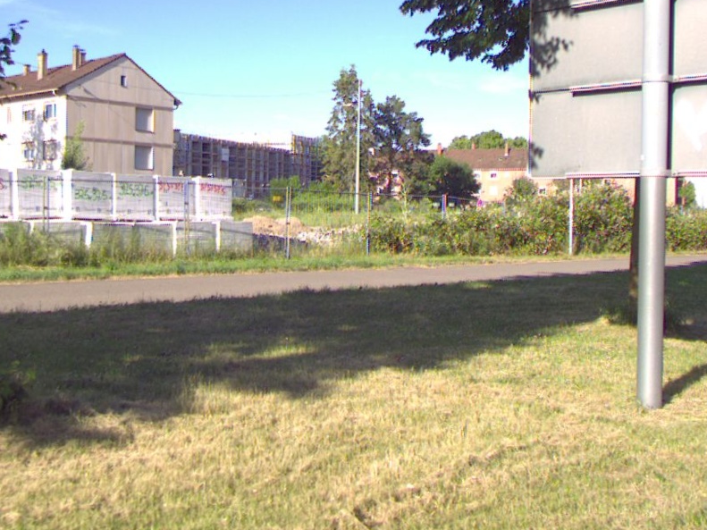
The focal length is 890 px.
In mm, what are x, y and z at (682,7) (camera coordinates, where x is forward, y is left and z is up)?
(7534, -2635, 2023)

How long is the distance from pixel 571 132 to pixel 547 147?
0.26m

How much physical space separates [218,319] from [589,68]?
18.6 ft

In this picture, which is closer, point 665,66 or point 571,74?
point 665,66

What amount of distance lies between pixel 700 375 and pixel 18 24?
21.9 feet

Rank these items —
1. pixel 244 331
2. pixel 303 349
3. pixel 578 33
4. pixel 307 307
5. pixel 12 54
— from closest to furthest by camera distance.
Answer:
pixel 12 54, pixel 578 33, pixel 303 349, pixel 244 331, pixel 307 307

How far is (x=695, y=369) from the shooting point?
9135 millimetres

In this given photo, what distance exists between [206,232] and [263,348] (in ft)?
38.8

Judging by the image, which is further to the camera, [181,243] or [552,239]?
[552,239]

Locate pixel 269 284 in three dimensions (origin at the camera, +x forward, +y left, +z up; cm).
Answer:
(1682, 162, -36)

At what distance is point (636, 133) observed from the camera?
7.84m

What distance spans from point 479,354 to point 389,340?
48.7 inches

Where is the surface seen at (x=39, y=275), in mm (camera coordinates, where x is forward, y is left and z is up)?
(16054, 5880, -213)

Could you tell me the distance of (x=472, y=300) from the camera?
585 inches

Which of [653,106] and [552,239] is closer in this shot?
[653,106]

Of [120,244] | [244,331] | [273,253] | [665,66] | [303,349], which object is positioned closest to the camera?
[665,66]

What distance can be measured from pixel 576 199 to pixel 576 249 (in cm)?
164

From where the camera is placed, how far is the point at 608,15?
7933 millimetres

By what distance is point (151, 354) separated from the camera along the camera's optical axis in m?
8.88

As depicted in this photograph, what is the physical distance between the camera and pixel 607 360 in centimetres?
984

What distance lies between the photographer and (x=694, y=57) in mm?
7492

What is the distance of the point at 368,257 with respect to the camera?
75.7 ft

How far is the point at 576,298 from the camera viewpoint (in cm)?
1630
